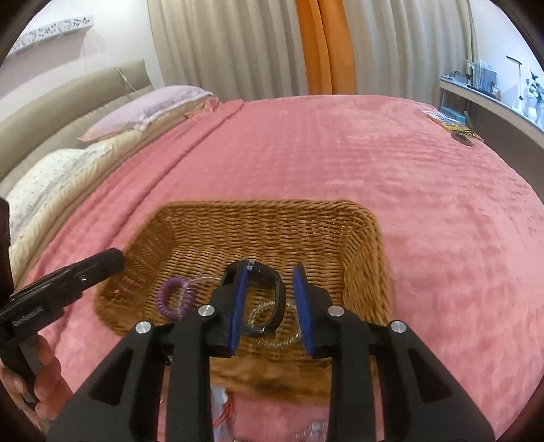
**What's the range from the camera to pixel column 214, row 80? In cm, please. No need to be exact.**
157 cm

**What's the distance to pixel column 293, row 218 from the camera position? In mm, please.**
230 mm

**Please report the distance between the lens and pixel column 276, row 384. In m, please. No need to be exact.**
0.11 m

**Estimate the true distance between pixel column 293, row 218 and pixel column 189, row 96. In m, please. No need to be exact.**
1.11 m

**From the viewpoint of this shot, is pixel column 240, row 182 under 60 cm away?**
Yes

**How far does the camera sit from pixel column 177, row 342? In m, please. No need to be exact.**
0.06 m

